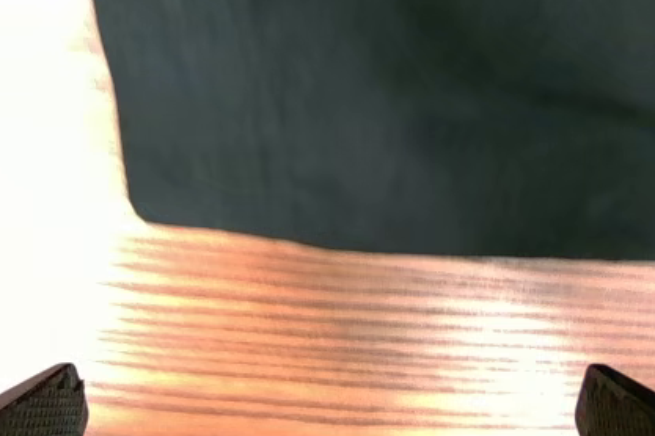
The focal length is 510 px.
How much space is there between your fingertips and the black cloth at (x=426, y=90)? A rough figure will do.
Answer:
5 inches
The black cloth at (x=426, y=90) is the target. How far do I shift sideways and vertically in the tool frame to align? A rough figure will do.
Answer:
right: 1 inch, up: 1 inch
